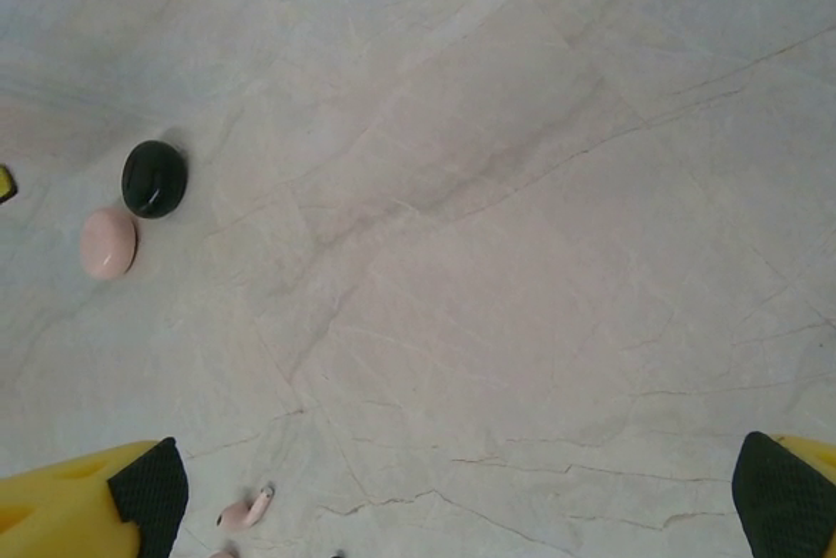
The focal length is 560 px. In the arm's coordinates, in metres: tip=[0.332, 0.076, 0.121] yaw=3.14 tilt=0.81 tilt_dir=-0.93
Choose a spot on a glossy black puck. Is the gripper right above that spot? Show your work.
Glossy black puck: at (153, 181)
Going straight down, the gripper lands at: (637, 405)
Offset right in the image ≈ -0.276 m
Offset up in the image ≈ 0.121 m
Image right, in the arm's axes = (cos(yaw), sin(yaw)) = (cos(3.14), sin(3.14)) = (-1.000, 0.002)
Image up, in the arm's axes = (-sin(yaw), cos(yaw)) = (-0.002, -1.000)
Move = offset right × image right + offset up × image up = -0.276 × (-1.000, 0.002) + 0.121 × (-0.002, -1.000) = (0.276, -0.122) m
Goal = tip + move = (0.332, 0.076) + (0.276, -0.122) = (0.608, -0.046) m
Distance to move = √(0.276² + (-0.122)²) = 0.302 m
Lined up (within 0.02 m)? 0.302 ≥ 0.02, so no
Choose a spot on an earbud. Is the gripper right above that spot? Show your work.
Earbud: at (238, 517)
Going straight down, the gripper lands at: (637, 405)
Offset right in the image ≈ -0.201 m
Offset up in the image ≈ -0.063 m
Image right, in the arm's axes = (cos(yaw), sin(yaw)) = (cos(3.14), sin(3.14)) = (-1.000, 0.002)
Image up, in the arm's axes = (-sin(yaw), cos(yaw)) = (-0.002, -1.000)
Move = offset right × image right + offset up × image up = -0.201 × (-1.000, 0.002) + (-0.063) × (-0.002, -1.000) = (0.201, 0.063) m
Goal = tip + move = (0.332, 0.076) + (0.201, 0.063) = (0.533, 0.139) m
Distance to move = √(0.201² + 0.063²) = 0.211 m
Lined up (within 0.02 m)? 0.211 ≥ 0.02, so no
